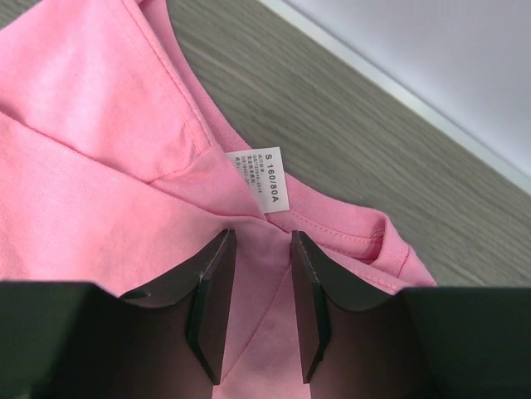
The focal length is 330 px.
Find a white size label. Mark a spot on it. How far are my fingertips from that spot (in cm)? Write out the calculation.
Where the fingertips would meet: pixel (260, 238), depth ≈ 14.9 cm
White size label: pixel (259, 179), depth ≈ 15.4 cm
Forward = object depth - fingertip depth = 15.4 - 14.9 = 0.5 cm
Right of the fingertips ≈ -0.1 cm
Down from the fingertips ≈ -2.7 cm
Distance = √(forward² + right² + down²) = √(0.5² + (-0.1)² + (-2.7)²) = 2.7 cm
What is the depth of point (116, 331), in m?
0.04
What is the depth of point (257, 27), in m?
0.16
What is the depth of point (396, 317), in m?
0.04
